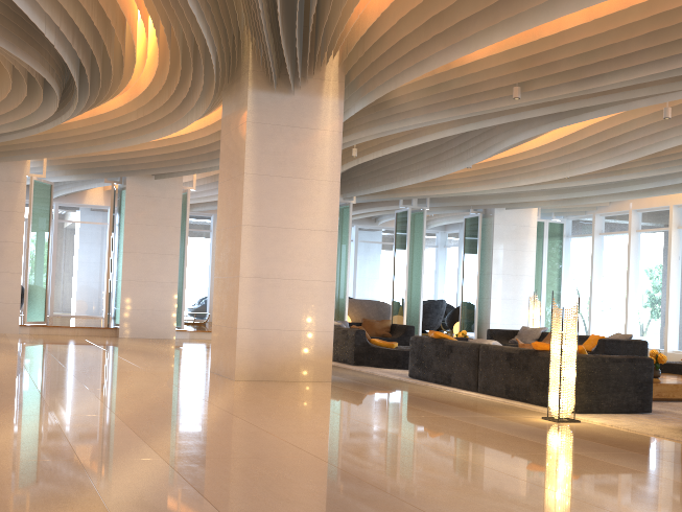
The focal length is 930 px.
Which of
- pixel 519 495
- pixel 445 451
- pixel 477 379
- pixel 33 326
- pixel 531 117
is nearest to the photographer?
pixel 519 495

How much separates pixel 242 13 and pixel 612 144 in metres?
7.17

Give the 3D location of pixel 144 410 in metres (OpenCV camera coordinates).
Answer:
(-1.69, 1.32, 7.85)

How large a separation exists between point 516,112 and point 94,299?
1800 centimetres

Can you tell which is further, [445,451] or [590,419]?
[590,419]

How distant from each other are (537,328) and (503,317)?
490cm

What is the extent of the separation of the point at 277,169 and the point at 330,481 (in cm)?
662

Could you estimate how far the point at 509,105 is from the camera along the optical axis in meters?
11.5

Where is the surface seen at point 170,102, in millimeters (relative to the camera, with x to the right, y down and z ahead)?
(-2502, -2245, 13567)

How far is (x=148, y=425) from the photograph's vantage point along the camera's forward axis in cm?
694

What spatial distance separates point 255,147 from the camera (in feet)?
36.8

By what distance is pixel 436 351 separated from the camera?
11845 millimetres

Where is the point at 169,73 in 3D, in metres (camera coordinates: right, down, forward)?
(-2.42, -2.57, 13.02)

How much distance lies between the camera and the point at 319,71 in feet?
37.9

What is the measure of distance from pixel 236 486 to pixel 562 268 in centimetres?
2090

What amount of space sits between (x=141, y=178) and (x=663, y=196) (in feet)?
38.6

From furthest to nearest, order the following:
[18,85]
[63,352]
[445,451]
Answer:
[63,352]
[18,85]
[445,451]

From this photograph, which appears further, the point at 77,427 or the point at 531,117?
the point at 531,117

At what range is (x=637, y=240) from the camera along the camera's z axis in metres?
22.5

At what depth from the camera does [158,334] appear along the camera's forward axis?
20.3 metres

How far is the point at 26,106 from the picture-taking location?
1382cm

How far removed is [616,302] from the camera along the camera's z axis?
23.1m

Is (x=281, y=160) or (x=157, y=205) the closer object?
(x=281, y=160)
